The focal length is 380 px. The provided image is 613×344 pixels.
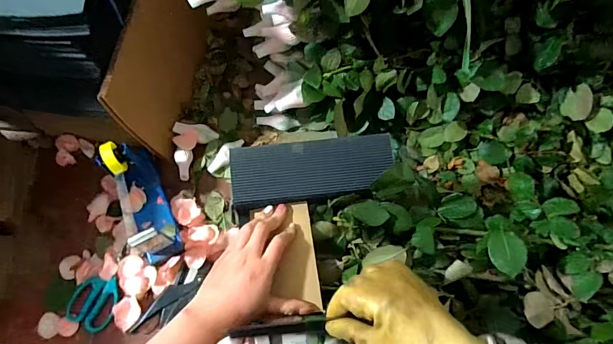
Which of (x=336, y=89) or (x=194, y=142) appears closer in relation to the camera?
(x=336, y=89)

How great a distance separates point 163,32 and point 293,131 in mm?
298

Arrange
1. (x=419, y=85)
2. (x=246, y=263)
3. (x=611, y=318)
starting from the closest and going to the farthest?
1. (x=246, y=263)
2. (x=611, y=318)
3. (x=419, y=85)

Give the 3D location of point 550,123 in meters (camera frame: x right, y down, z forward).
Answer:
(0.432, -0.086, 0.673)

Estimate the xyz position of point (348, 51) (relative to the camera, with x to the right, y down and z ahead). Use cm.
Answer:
(6.6, -19.1, 60.3)

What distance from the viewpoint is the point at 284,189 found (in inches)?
20.06

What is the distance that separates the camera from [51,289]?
71.2 centimetres

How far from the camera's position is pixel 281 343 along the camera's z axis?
60.0 cm

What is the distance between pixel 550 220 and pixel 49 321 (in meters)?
0.79

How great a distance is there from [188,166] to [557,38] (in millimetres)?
643

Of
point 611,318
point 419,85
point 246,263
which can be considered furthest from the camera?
point 419,85

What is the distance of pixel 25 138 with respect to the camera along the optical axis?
679 millimetres

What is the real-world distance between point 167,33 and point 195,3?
251 mm

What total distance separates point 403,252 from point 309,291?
5.03 inches

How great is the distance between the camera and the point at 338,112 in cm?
59.2

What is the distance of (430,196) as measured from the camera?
561 millimetres

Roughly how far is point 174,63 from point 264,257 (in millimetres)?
459

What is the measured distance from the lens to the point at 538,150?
2.108 feet

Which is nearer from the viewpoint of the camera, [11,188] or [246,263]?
[246,263]

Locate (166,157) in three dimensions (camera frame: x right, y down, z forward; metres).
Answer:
(-0.261, -0.028, 0.709)

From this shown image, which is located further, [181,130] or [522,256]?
[181,130]

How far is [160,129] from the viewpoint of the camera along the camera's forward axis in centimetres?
71.6

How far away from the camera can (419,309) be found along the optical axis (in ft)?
1.13
